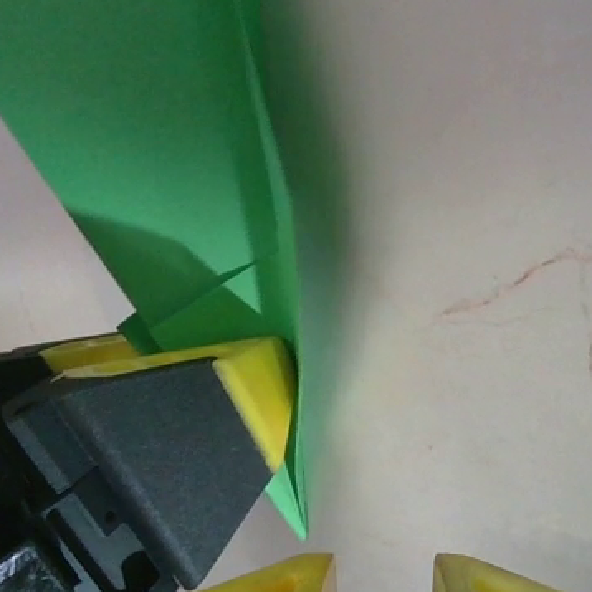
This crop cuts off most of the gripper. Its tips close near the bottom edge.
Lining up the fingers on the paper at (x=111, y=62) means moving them 6.0 cm to the left and 6.6 cm up.
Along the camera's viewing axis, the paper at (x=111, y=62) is 14.1 cm out.
